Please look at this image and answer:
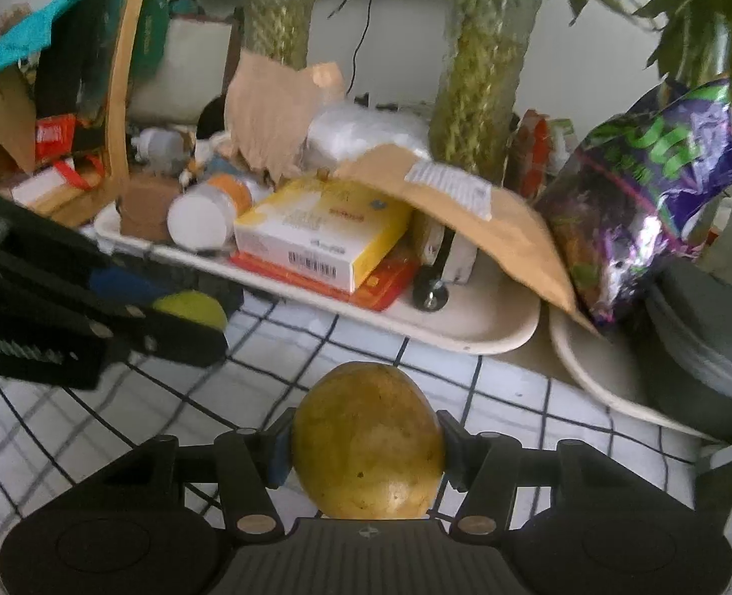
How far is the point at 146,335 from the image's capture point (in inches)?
4.29

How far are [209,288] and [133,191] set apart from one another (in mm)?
125

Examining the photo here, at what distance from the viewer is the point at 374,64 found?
2.534 feet

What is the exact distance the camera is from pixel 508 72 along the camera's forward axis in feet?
0.872

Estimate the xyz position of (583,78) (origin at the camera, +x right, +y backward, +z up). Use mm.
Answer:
(445, -586, 466)

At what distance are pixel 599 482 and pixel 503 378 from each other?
0.489 ft

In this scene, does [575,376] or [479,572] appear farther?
[575,376]

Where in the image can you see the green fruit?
(195,306)

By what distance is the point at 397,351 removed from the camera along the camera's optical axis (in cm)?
22.3

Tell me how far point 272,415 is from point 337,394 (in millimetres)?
87

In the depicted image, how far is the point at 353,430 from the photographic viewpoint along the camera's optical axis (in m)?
0.101

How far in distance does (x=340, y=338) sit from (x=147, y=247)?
183mm

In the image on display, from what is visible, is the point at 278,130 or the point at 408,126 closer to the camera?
the point at 278,130

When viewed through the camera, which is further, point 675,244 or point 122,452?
point 675,244

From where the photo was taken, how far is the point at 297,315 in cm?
24.4

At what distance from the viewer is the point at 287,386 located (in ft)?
0.650

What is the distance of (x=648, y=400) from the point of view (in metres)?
0.183

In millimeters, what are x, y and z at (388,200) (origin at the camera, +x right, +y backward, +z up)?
(18, -297, 78)
